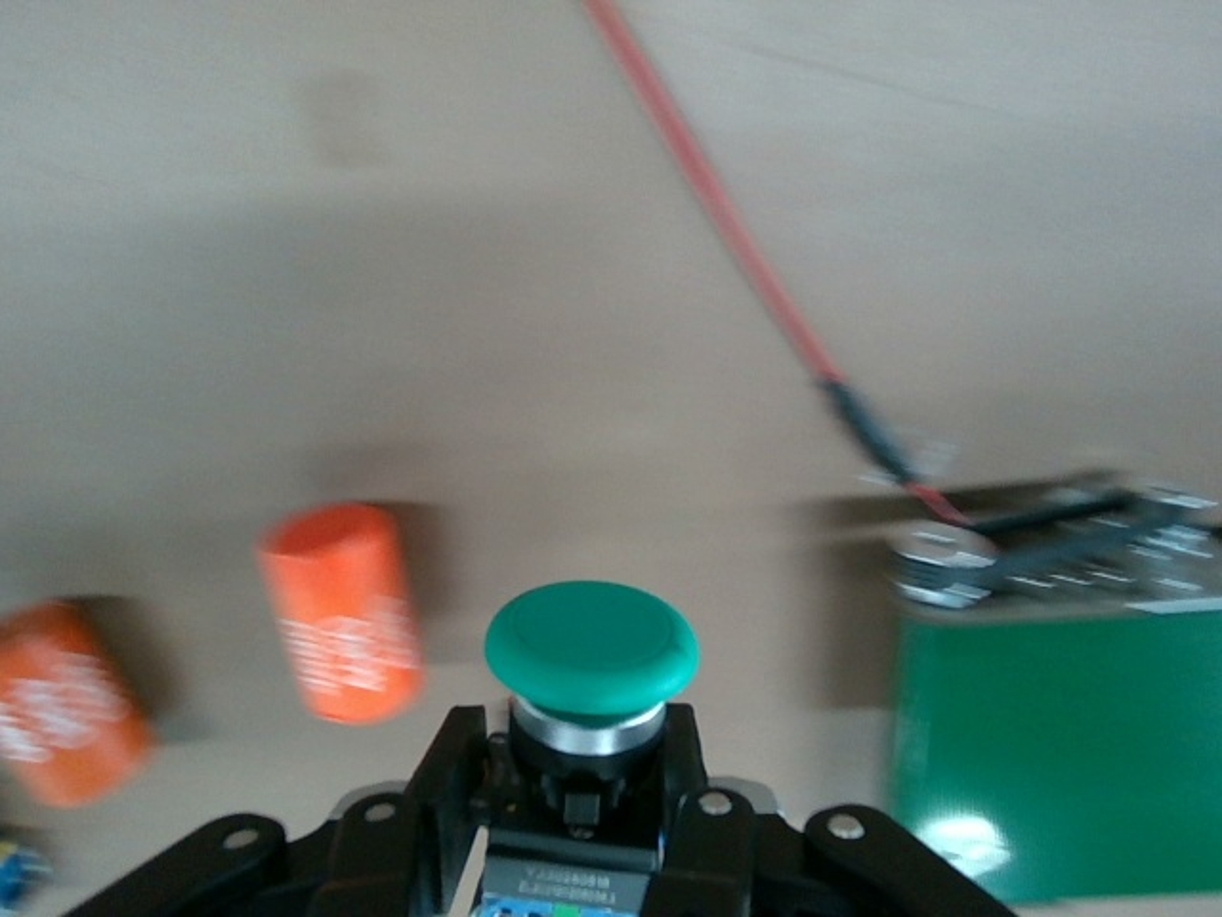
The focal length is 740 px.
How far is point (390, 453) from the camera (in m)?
0.305
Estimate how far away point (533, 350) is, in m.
0.288
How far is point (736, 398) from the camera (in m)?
0.297
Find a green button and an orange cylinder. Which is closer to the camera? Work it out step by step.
Green button: at (583, 648), depth ≈ 12.9 cm
Orange cylinder: at (333, 558), depth ≈ 28.0 cm
Compare the depths: 12.9 < 28.0
Answer: green button
